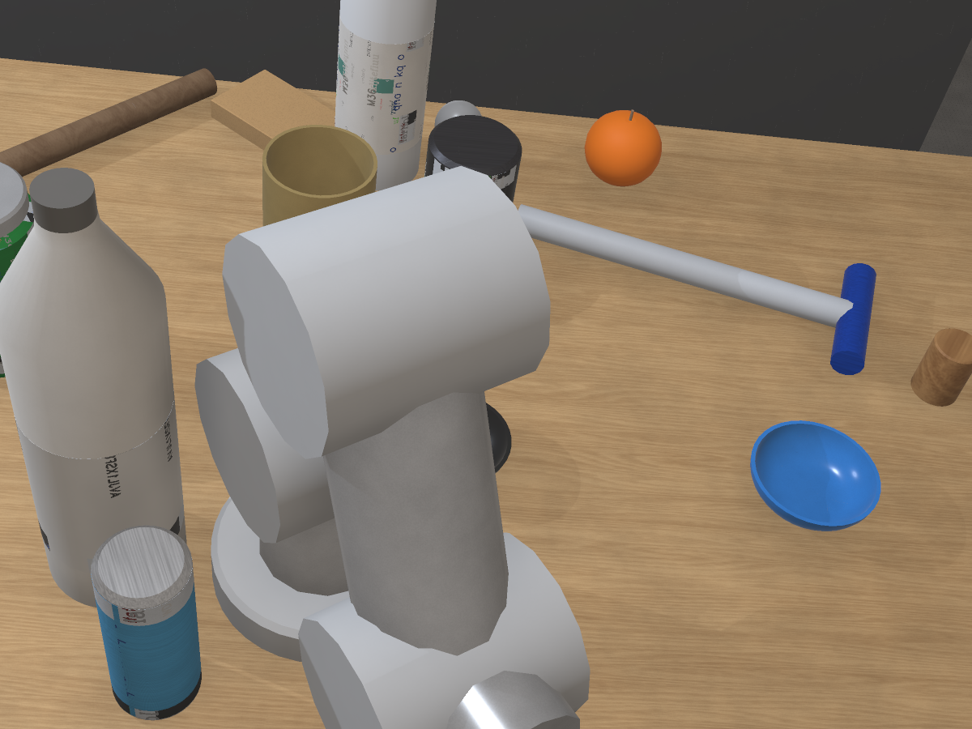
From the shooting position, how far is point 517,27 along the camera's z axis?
139.4cm

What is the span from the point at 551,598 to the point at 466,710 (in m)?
0.075

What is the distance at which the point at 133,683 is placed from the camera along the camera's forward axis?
73.8 centimetres

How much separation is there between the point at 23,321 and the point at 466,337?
0.756 ft

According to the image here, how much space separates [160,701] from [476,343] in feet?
1.060

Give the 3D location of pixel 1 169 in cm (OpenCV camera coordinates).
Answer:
(-32.6, -13.1, 86.8)

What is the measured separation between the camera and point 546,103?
4.815 feet

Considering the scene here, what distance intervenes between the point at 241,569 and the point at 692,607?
11.92 inches

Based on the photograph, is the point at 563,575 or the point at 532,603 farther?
the point at 563,575

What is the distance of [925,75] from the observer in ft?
4.722

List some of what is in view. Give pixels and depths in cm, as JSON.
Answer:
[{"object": "box", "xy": [267, 108], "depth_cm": 114.8}, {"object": "can", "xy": [148, 620], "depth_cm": 68.8}]

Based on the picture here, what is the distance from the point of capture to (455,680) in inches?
25.49

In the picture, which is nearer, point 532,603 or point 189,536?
point 532,603

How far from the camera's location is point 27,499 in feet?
2.846

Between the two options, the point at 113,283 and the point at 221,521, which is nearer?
the point at 113,283

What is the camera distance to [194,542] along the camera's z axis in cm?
86.1

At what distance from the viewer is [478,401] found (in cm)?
62.5

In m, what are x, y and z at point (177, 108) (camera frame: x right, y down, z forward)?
(-0.275, -0.228, 1.151)
